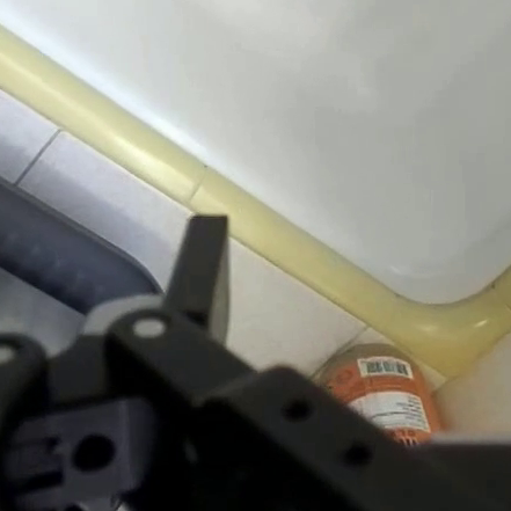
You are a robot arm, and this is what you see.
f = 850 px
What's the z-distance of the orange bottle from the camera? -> 489 mm
